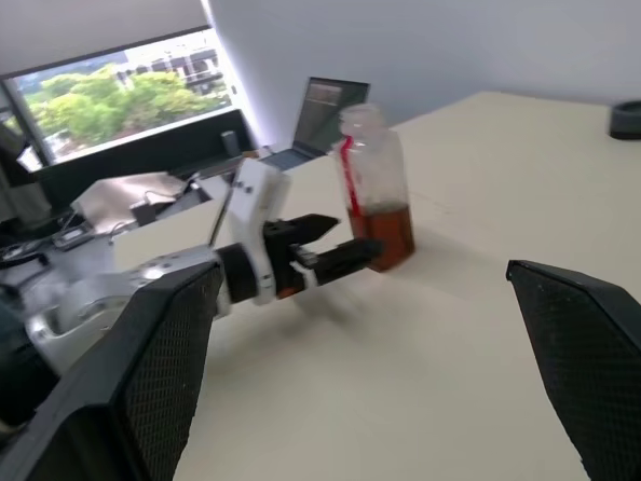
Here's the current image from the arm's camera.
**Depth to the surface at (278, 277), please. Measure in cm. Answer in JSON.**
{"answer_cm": 33.4}

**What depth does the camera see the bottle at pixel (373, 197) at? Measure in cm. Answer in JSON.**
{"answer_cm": 40.3}

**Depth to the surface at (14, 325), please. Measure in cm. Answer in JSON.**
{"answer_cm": 28.5}

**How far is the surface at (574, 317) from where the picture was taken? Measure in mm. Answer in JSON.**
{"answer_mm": 77}

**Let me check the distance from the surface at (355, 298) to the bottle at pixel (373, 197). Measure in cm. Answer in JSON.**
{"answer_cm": 9.6}

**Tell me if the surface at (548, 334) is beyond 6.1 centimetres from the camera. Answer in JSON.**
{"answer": true}

